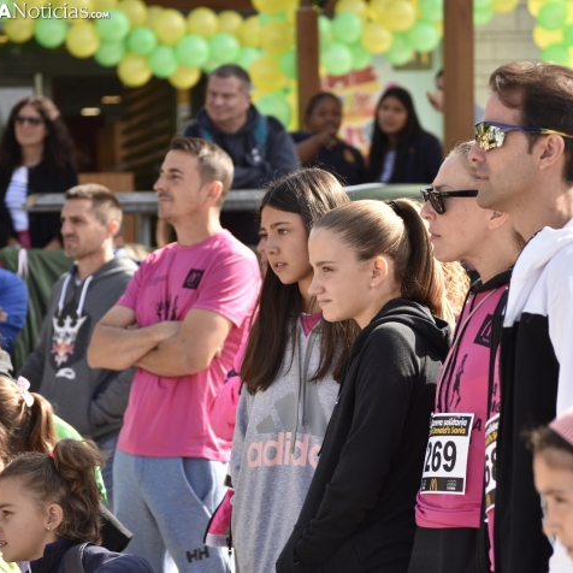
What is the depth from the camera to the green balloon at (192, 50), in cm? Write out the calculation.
Opposite edges: (174, 50), (209, 50)
Physical span across the view ≈ 29.3 cm
Span in the image = 209 - 174 = 35 px
Focal length ≈ 2290 px
Distance from the camera = focal length · physical span / span in the image = 2290 · 29.3 / 35 = 1917.1 cm
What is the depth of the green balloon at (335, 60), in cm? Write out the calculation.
Opposite edges: (337, 41), (337, 74)
Physical span across the view ≈ 29.9 cm
Span in the image = 74 - 41 = 33 px
Distance from the camera = focal length · physical span / span in the image = 2290 · 29.9 / 33 = 2074.9 cm
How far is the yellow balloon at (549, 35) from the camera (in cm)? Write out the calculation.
Opposite edges: (532, 36), (563, 36)
Physical span across the view ≈ 26.4 cm
Span in the image = 563 - 532 = 31 px
Distance from the camera = focal length · physical span / span in the image = 2290 · 26.4 / 31 = 1950.2 cm
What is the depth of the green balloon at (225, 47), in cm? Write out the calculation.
Opposite edges: (208, 47), (239, 47)
Physical span across the view ≈ 26.8 cm
Span in the image = 239 - 208 = 31 px
Distance from the camera = focal length · physical span / span in the image = 2290 · 26.8 / 31 = 1979.7 cm
